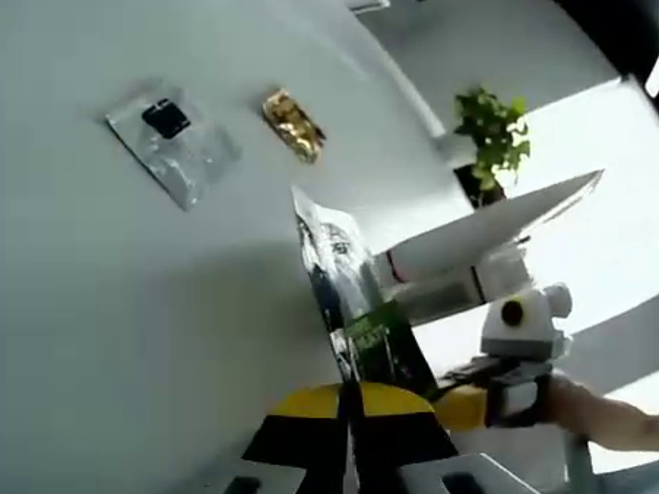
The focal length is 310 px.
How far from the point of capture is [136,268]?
102 millimetres

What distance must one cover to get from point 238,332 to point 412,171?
1.503 ft

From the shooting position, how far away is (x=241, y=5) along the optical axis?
0.822 ft

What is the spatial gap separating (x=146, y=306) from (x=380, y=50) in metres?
1.183

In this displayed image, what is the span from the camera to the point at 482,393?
0.161 meters

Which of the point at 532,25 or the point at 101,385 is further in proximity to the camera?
the point at 532,25

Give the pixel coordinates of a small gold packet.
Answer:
(294, 126)

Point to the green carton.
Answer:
(357, 309)

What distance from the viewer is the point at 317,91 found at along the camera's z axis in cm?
31.1

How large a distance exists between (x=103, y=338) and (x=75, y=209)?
0.159ft

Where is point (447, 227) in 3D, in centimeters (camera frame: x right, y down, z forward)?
(7.6, -1.3, 18.8)

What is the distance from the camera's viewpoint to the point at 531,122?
1.932 metres

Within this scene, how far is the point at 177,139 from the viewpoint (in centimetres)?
13.9

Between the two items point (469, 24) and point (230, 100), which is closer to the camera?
point (230, 100)

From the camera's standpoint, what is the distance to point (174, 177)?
0.428 ft

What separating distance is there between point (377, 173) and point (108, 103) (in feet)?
0.973

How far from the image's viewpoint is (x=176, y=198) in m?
0.128

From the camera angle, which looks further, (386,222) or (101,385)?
(386,222)

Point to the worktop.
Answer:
[60, 331]

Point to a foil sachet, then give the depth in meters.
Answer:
(173, 143), 0.136 meters

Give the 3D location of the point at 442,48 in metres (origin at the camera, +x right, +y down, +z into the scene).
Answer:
(0.982, -1.770, 2.216)
